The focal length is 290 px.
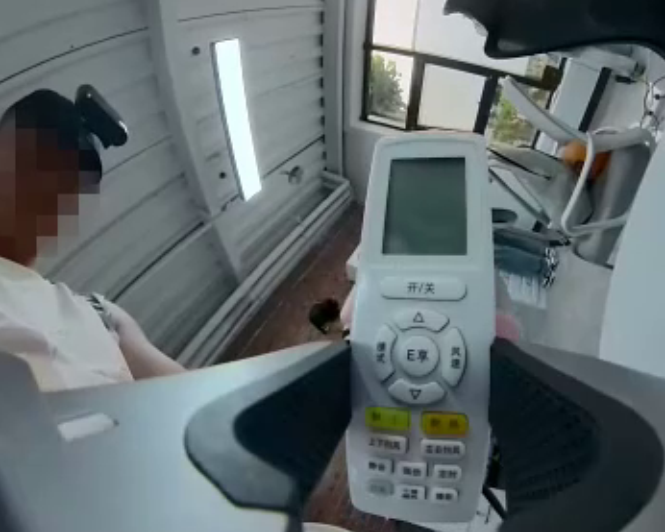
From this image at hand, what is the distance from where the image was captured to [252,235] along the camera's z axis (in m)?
3.089

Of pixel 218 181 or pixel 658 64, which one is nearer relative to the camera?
pixel 658 64

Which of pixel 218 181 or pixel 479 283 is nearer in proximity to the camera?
pixel 479 283

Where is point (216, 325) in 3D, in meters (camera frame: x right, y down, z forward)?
(-1.008, 0.524, 2.622)

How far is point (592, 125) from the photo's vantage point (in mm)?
1559

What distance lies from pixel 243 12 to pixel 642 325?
8.760 ft

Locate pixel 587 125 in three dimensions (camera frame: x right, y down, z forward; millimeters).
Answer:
(2157, -1162, 1654)

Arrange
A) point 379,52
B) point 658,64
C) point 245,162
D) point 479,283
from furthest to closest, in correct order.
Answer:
point 379,52 > point 245,162 > point 658,64 > point 479,283

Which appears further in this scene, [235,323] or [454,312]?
[235,323]

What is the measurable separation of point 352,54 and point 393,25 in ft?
1.782

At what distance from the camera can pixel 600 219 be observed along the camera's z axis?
2.040 feet

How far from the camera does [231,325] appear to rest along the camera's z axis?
272.0 cm

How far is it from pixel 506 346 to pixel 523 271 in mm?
2826

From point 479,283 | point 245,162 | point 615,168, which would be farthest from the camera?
point 245,162

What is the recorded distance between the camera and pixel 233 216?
2715mm

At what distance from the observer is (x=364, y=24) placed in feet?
7.983

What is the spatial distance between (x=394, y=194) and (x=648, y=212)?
0.328 metres

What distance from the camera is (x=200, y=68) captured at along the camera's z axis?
1752mm

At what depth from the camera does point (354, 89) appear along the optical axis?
2.965 meters

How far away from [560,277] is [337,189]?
274.8 cm

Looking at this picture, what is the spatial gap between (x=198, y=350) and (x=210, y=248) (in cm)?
86.3

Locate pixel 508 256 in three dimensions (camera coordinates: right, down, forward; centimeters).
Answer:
(161.1, -3.6, 237.5)

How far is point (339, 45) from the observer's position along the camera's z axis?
8.181 ft
